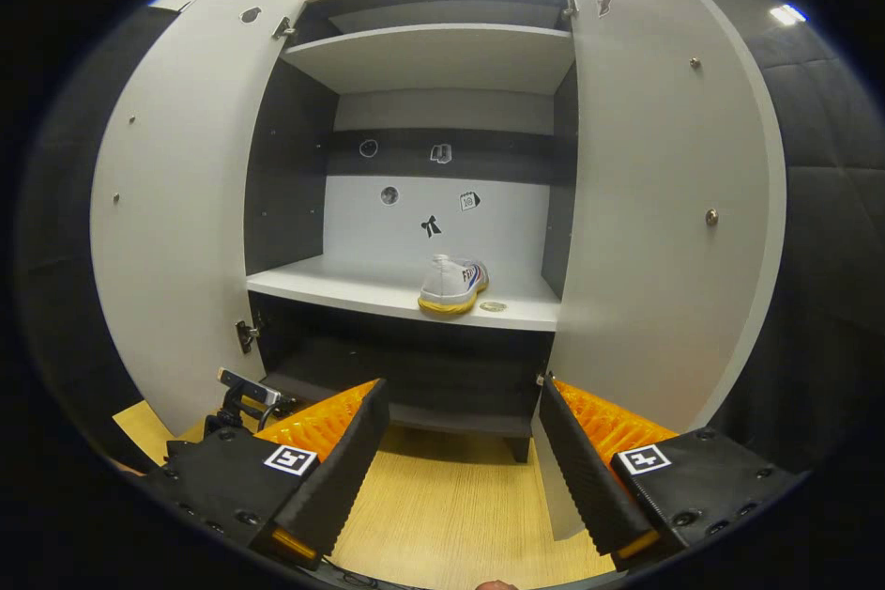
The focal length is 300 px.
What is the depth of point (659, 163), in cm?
15.5
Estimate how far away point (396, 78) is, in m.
0.497
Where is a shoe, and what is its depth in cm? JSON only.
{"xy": [457, 277], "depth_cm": 35.3}
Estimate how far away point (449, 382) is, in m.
0.483
